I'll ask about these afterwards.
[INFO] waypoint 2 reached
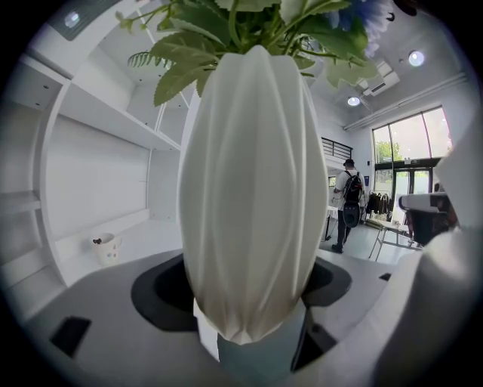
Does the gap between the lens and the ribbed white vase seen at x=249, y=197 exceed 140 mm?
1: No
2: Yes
1
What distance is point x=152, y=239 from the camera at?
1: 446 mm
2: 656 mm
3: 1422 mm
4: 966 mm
1
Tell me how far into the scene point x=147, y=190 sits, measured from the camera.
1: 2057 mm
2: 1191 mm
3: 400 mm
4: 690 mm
4
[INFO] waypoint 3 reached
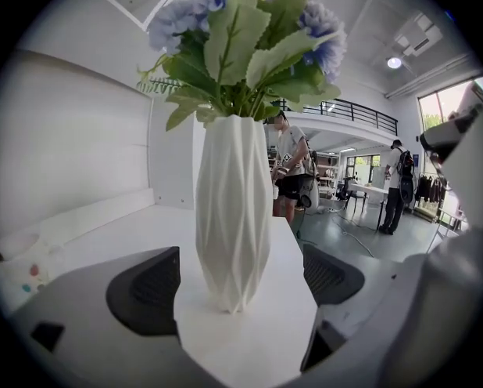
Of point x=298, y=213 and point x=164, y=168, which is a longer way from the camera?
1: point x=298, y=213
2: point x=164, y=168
1
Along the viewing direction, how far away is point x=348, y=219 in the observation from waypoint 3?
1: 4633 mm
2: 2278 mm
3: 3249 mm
2
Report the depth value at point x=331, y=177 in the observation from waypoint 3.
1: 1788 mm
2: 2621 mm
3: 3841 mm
3
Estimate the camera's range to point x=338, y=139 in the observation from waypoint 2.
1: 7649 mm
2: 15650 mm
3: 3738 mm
3
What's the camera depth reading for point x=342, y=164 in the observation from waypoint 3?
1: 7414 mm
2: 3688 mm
2
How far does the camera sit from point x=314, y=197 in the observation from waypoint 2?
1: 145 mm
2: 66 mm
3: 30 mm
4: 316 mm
2
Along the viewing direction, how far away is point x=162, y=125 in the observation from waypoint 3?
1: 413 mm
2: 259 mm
1
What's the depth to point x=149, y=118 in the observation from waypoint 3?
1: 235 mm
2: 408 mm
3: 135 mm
2
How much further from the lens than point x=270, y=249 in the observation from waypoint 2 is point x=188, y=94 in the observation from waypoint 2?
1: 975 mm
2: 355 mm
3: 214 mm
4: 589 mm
4
